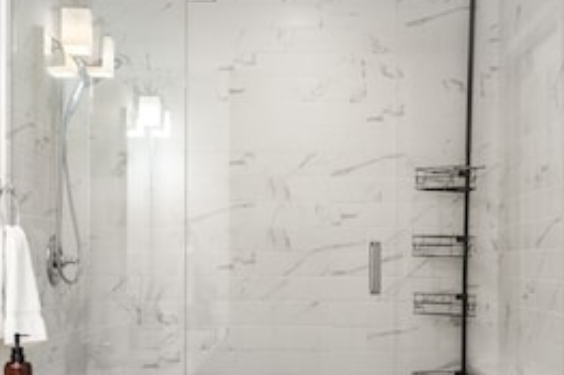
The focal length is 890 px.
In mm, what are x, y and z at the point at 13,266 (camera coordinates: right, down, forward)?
(-787, 235, 2604)

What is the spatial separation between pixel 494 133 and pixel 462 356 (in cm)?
84

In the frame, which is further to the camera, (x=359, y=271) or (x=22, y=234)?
(x=359, y=271)

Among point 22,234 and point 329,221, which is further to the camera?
point 329,221

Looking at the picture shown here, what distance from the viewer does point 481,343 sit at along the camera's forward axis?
3280mm

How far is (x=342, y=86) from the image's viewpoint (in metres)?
3.30

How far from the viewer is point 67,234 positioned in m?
3.07

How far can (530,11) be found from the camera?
316 centimetres

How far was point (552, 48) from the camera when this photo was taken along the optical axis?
3.10 m

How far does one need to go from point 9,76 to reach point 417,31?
56.4 inches

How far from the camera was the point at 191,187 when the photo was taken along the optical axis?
3.13 meters

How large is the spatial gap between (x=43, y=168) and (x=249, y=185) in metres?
0.72

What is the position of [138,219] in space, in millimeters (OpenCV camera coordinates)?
(-504, 115, 3121)

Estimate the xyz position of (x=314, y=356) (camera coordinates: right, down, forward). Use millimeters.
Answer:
(120, 631, 3257)

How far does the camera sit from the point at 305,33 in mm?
3162

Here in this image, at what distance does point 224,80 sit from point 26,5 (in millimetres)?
708

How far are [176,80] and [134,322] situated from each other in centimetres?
86

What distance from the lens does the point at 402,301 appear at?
322 cm

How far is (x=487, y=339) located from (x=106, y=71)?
1697 mm

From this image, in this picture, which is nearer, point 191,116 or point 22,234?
point 22,234

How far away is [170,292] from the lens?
3.09 metres
